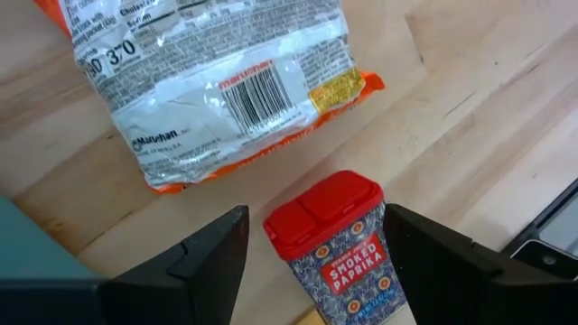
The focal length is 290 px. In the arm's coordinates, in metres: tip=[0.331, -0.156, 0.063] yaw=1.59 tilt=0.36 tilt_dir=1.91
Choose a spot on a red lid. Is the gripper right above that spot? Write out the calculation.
Red lid: at (323, 211)
Going straight down, the gripper lands at: (266, 168)
Offset right in the image ≈ 0.021 m
Offset up in the image ≈ -0.016 m
Image right, in the arm's axes = (cos(yaw), sin(yaw)) = (cos(1.59), sin(1.59)) = (-0.019, 1.000)
Image up, in the arm's axes = (-sin(yaw), cos(yaw)) = (-1.000, -0.019)
Move = offset right × image right + offset up × image up = 0.021 × (-0.019, 1.000) + (-0.016) × (-1.000, -0.019) = (0.016, 0.021) m
New position = tip + move = (0.331, -0.156) + (0.016, 0.021) = (0.347, -0.135) m
Length of the move = √(0.016² + 0.021²) = 0.026 m
Lined up (within 0.02 m)? 0.026 ≥ 0.02, so no
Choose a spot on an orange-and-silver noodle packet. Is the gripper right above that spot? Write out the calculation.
Orange-and-silver noodle packet: at (217, 81)
Going straight down, the gripper lands at: (266, 168)
Offset right in the image ≈ -0.031 m
Offset up in the image ≈ 0.050 m
Image right, in the arm's axes = (cos(yaw), sin(yaw)) = (cos(1.59), sin(1.59)) = (-0.019, 1.000)
Image up, in the arm's axes = (-sin(yaw), cos(yaw)) = (-1.000, -0.019)
Move = offset right × image right + offset up × image up = -0.031 × (-0.019, 1.000) + 0.050 × (-1.000, -0.019) = (-0.049, -0.032) m
New position = tip + move = (0.331, -0.156) + (-0.049, -0.032) = (0.282, -0.188) m
Length of the move = √((-0.049)² + (-0.032)²) = 0.059 m
Lined up (within 0.02 m)? 0.059 ≥ 0.02, so no
